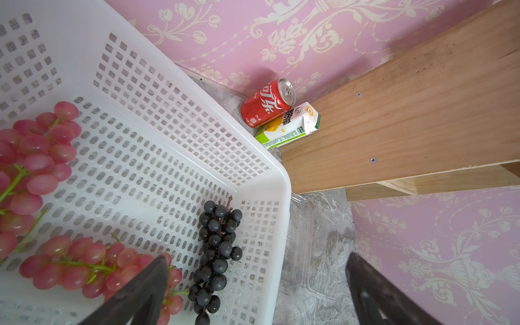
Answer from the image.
the red cola can at [273, 99] width: 61 mm
Euclidean the white-and-green carton at [296, 123]–the red cola can at [273, 99]: 63 mm
longest extent of the red cola can at [273, 99]: 121 mm
